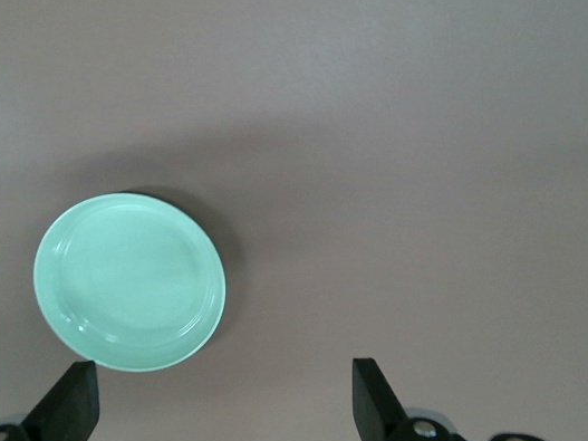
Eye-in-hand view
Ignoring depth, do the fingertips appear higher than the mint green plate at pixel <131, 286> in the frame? no
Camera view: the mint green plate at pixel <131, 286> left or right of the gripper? left
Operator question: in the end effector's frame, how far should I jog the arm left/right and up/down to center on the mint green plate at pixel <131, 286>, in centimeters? 11.7cm to the left; 5.7cm down
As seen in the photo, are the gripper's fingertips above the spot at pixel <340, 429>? yes
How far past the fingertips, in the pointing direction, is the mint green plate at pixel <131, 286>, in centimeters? ~29.3cm
